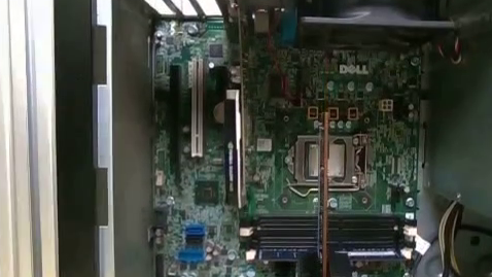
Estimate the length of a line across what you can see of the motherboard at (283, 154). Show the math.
Actual span ≈ 24.3 cm
Endpoints: (155, 152), (417, 157)
Span in the image = √((417 − 155)² + (157 − 152)²) = 262 px
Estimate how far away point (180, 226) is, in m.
0.376
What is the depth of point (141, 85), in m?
0.344
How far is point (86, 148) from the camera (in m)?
0.216
